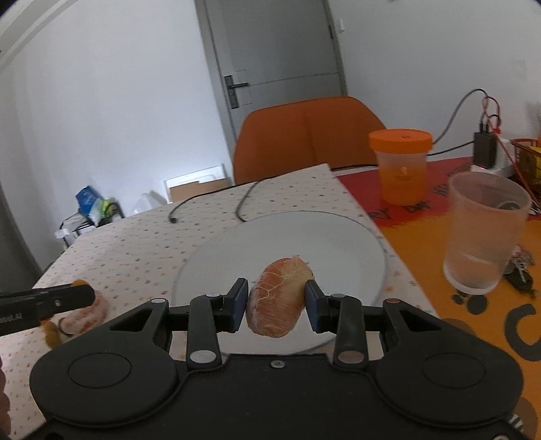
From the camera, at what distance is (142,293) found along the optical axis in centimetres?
29.1

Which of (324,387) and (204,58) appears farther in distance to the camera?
(204,58)

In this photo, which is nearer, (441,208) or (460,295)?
(460,295)

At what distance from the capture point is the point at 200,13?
118.6 cm

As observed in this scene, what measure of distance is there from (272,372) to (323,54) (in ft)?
5.950

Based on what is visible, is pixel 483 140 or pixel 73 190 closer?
pixel 483 140

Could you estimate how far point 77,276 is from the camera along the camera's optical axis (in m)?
0.361

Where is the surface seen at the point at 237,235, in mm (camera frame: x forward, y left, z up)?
(312, 50, -14)

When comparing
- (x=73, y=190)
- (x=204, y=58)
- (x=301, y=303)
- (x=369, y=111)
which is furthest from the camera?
(x=73, y=190)

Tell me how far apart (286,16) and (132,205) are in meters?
1.813

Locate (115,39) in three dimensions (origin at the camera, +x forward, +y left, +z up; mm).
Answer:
(1175, 1192, 1355)

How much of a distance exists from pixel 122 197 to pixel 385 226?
1995 mm

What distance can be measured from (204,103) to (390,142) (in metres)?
1.535

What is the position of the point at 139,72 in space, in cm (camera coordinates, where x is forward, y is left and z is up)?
(134.3, 97.3, 106.5)

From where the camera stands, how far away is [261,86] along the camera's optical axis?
148.1 centimetres

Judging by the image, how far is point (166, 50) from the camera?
1303mm

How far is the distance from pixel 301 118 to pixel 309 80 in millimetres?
1001

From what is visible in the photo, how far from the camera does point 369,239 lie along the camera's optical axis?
24.2cm

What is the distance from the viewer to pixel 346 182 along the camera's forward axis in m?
0.478

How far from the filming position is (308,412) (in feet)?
0.130

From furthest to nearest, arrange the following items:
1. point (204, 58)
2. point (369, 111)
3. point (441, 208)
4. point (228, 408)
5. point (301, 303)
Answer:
point (204, 58), point (369, 111), point (441, 208), point (301, 303), point (228, 408)

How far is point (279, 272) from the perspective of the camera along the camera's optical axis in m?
0.123

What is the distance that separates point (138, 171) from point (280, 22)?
1473 mm
